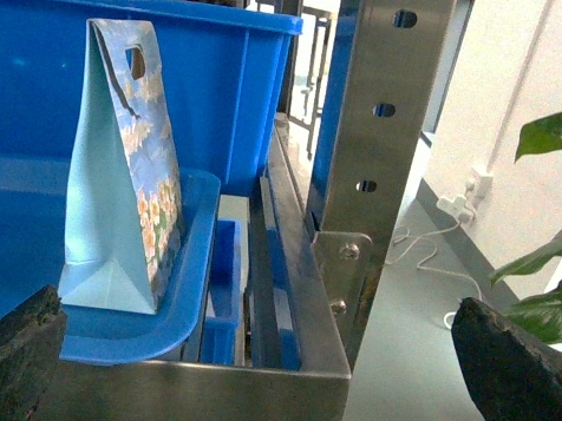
Prompt: If only the right half of the picture were blacked out, would the perforated steel post @ (397, 80) be mostly blacked out too?
Response: Yes.

Prompt: To centre the bag @ (126, 175) in the photo, should the camera be panned right or left?
Response: Left.

